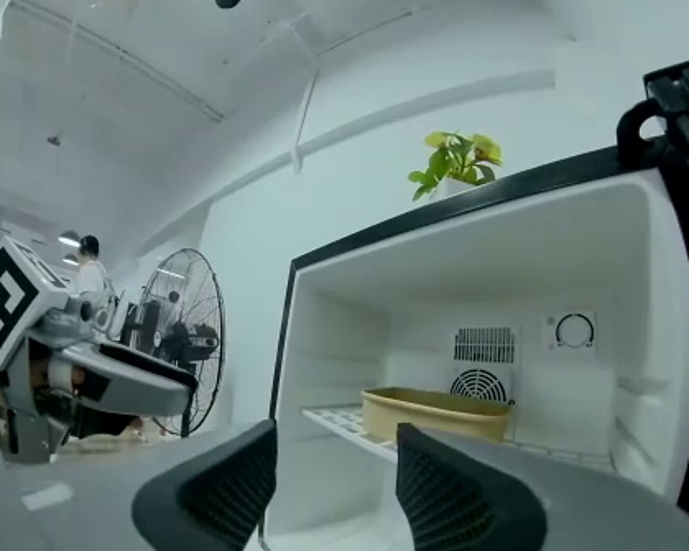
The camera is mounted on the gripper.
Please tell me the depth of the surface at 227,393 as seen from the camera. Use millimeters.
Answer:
approx. 1104 mm
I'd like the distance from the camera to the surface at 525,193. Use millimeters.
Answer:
approx. 138 mm
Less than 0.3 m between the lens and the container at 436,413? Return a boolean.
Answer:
true
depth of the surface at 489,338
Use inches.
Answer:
approx. 12.2 in
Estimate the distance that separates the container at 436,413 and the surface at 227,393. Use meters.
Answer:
approx. 1.260 m
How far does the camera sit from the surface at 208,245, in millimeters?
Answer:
approx. 1705 mm
